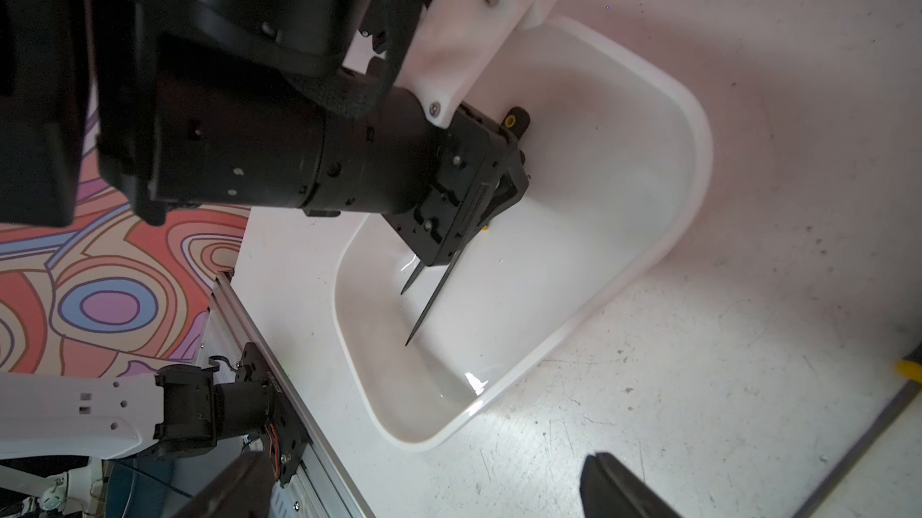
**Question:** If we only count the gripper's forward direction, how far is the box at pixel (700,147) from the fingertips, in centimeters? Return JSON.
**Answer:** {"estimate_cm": 8}

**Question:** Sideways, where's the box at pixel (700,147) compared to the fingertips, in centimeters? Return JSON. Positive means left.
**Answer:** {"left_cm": -11}

